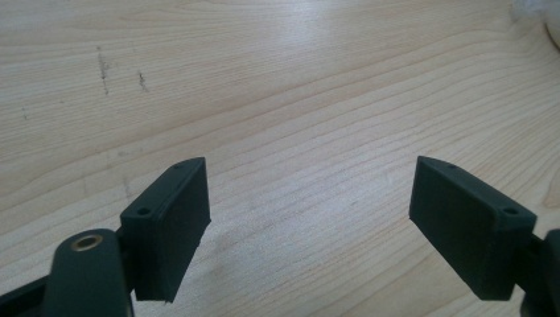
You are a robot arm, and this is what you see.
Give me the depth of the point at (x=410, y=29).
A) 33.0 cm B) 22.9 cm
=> B
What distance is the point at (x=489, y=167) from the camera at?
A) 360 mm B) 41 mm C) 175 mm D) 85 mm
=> C
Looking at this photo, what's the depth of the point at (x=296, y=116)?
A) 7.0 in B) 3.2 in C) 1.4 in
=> A
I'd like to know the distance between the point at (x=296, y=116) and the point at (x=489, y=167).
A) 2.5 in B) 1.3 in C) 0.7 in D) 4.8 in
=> D
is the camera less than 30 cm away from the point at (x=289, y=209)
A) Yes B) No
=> A
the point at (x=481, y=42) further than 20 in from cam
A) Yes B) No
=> B
